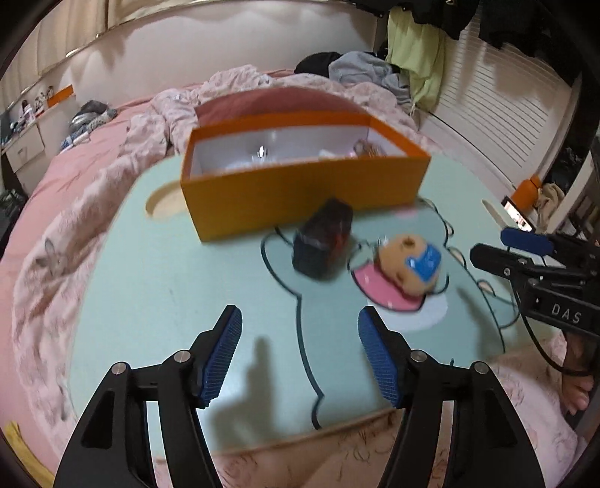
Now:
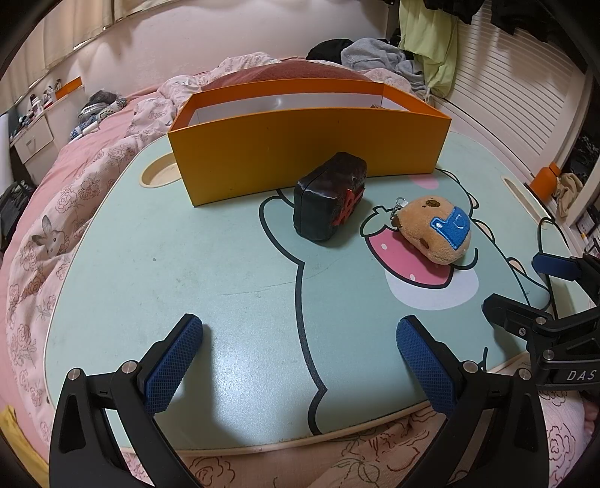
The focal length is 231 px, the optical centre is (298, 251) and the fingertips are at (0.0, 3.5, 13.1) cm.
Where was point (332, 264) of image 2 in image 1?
[324, 295]
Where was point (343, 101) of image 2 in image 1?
[333, 137]
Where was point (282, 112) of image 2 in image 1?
[281, 167]
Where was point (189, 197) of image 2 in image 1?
[198, 234]
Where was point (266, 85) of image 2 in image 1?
[261, 120]
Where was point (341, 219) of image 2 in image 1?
[332, 259]
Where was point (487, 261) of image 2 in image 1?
[458, 285]
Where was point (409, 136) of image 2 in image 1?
[391, 177]
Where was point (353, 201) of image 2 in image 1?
[342, 243]
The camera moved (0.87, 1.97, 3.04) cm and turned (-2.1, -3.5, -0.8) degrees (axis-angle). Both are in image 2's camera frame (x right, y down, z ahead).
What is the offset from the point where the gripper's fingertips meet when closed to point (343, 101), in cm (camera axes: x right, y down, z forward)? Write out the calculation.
Match in image 1: (333, 137)
Lens distortion: too large to triangulate
Depth by eye ~ 23.9 cm
Right of the camera ~ 5.6 cm
Down from the camera ~ -18.5 cm
From the fingertips = (right, down, depth) - fingertips = (5.6, -18.5, 23.9) - (0.0, 3.5, 13.1) = (5.6, -22.0, 10.8) cm
Between the fingers? no
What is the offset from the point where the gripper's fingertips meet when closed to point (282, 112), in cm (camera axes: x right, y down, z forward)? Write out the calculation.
Match in image 1: (281, 167)
Lens distortion: too large to triangulate
Depth by eye ~ 12.9 cm
Right of the camera ~ -1.0 cm
Down from the camera ~ -8.9 cm
From the fingertips = (right, down, depth) - fingertips = (-1.0, -8.9, 12.9) - (0.0, 3.5, 13.1) = (-1.0, -12.4, -0.2) cm
Between the fingers? no
